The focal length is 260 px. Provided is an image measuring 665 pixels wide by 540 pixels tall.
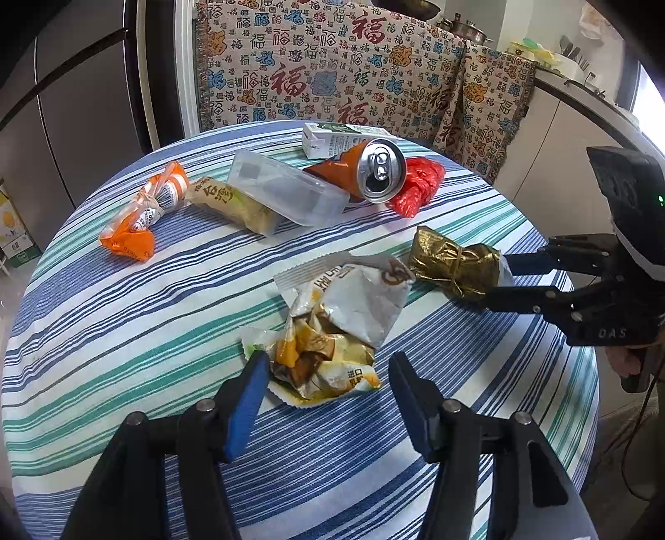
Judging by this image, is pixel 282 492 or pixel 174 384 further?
pixel 174 384

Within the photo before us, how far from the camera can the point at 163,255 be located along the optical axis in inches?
6.85

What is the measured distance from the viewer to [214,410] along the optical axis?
2.75 inches

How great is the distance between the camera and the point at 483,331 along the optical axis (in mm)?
165

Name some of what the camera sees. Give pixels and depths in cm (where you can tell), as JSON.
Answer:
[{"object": "striped round table", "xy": [124, 315], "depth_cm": 13.9}, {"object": "gold wrapper", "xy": [453, 261], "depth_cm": 15.9}, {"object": "patterned cloth-covered chair", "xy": [333, 71], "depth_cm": 62.0}, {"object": "clear plastic box", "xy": [286, 193]}, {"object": "beige snack pack", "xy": [232, 204], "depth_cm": 18.5}, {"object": "milk carton", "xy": [341, 139], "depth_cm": 27.2}]

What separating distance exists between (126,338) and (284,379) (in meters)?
0.12

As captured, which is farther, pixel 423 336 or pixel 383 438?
pixel 423 336

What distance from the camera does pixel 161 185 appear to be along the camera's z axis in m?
0.18

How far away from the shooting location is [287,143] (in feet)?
1.04

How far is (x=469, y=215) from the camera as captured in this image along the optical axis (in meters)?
0.26

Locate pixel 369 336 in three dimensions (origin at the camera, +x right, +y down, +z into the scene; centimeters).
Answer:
(1.8, 2.3, 10.9)

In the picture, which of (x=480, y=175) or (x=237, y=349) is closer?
(x=237, y=349)

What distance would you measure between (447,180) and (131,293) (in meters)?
0.39

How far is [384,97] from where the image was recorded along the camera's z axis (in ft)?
2.40

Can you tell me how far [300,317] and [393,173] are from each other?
0.15 m

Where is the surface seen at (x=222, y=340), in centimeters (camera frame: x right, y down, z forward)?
(-6.3, 3.4, 14.2)

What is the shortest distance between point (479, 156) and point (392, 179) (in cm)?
85.9

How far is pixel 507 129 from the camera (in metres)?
0.59
